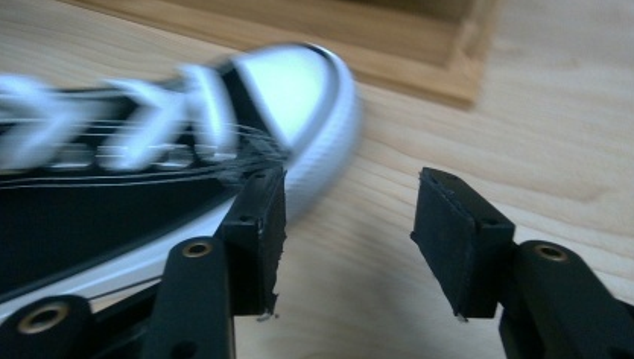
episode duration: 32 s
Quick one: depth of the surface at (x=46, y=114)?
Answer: roughly 12.0 cm
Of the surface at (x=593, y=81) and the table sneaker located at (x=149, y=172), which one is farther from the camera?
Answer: the surface at (x=593, y=81)
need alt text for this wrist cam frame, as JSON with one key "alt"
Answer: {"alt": "Black sneaker with white laces and a white toe cap beside a robot gripper on a light wood-grain surface"}
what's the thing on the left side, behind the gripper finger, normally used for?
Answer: Wearing on a foot
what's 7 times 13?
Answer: 91
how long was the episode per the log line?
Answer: 32 s
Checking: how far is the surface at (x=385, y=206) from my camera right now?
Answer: roughly 16.1 cm
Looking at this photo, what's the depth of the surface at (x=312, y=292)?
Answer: roughly 14.0 cm
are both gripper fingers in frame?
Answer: Yes, both are.
